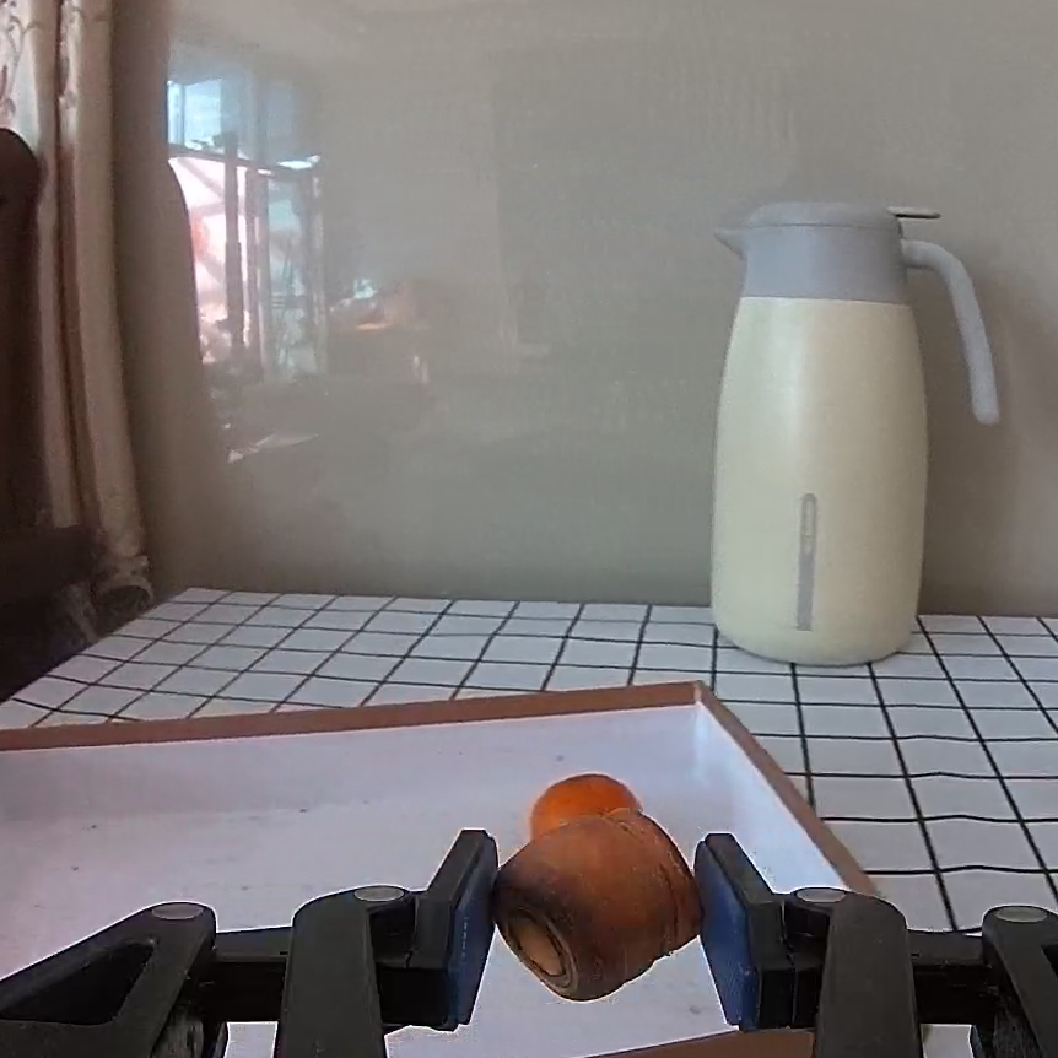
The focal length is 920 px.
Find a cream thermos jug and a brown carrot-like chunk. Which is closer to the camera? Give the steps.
Cream thermos jug: at (827, 451), depth ~ 50.3 cm
Brown carrot-like chunk: at (600, 907), depth ~ 12.9 cm
Depths: 12.9 < 50.3
Closer: brown carrot-like chunk
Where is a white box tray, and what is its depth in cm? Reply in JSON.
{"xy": [109, 831], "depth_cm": 35.9}
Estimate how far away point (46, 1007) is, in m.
0.073
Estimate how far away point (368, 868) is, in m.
0.345
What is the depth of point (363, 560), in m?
0.721
